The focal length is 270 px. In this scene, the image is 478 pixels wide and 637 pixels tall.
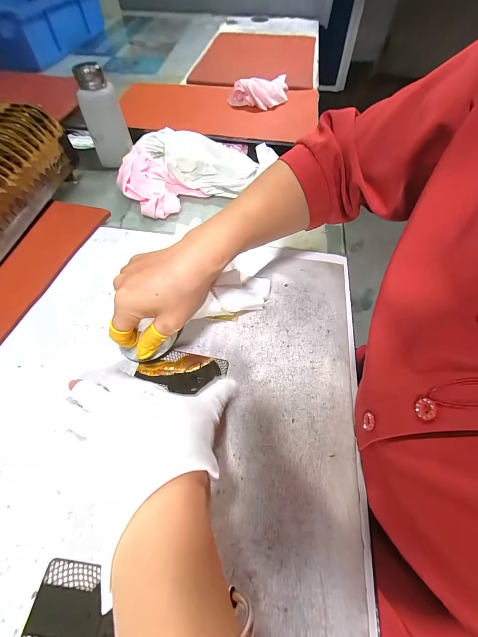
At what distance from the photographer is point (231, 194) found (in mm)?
417

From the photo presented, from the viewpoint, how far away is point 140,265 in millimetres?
226

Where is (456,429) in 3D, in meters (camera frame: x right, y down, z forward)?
(0.111, 0.057, 0.136)

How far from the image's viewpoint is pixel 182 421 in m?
0.165

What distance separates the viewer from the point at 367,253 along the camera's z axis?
1.244 meters

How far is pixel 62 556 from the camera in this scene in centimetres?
18.4

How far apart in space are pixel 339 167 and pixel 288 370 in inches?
7.80

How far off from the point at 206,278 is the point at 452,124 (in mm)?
197

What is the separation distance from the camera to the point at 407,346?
0.178m

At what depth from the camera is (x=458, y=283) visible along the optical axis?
16.0cm

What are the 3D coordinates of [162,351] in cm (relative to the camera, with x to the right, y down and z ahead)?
(-7.4, 3.2, 25.9)

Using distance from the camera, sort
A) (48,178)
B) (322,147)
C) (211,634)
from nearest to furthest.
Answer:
(211,634) < (322,147) < (48,178)

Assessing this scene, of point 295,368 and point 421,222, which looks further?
point 295,368

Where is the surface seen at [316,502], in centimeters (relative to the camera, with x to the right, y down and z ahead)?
(5.9, 14.0, 20.3)

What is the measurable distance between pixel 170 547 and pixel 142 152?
0.509m

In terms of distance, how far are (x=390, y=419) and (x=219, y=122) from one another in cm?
73.2

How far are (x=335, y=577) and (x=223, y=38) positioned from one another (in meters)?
1.200

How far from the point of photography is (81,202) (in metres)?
0.441

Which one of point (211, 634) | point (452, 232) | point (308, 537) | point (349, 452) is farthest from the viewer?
point (349, 452)

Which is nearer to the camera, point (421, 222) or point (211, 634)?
point (211, 634)

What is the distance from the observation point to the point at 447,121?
173 millimetres

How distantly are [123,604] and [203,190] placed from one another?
0.441 meters

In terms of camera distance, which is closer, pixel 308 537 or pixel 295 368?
pixel 308 537
